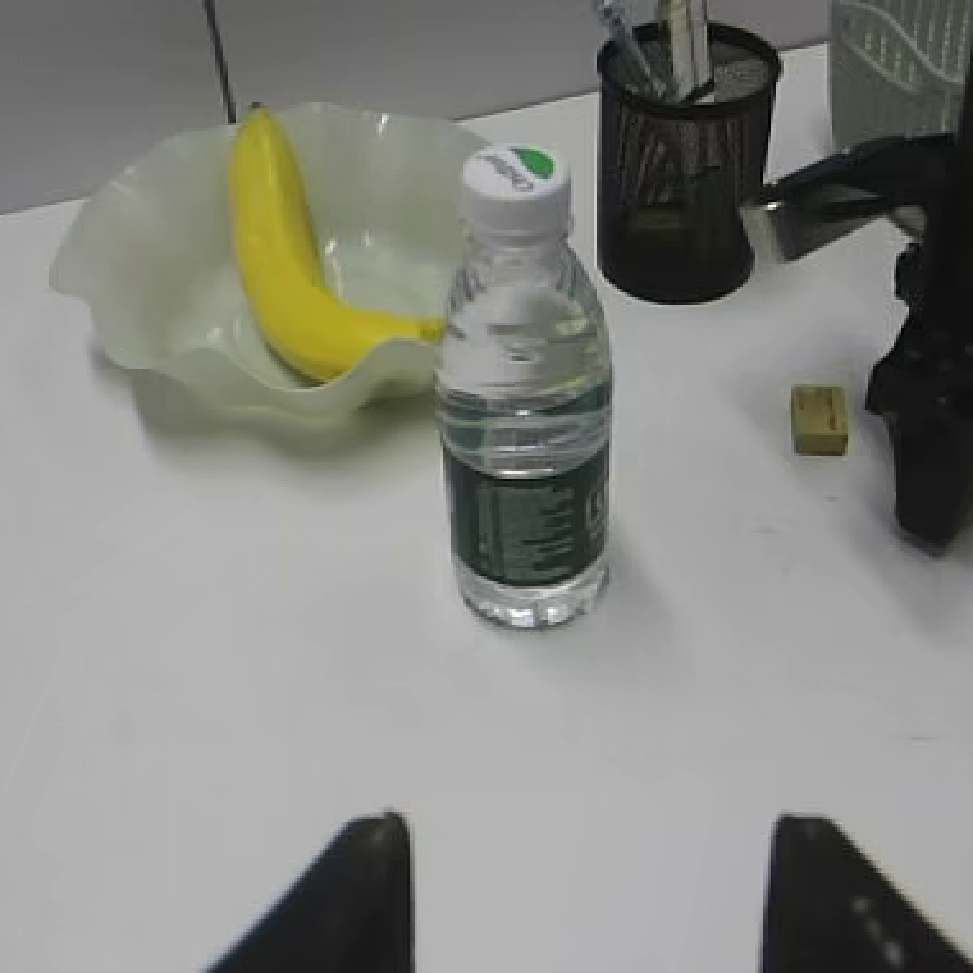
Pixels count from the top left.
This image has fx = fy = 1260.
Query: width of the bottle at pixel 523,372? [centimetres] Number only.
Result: 5.3
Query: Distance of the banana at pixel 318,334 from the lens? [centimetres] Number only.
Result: 53.0
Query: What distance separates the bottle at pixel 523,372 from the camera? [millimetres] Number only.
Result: 370
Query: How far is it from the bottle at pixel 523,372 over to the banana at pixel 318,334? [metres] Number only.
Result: 0.188
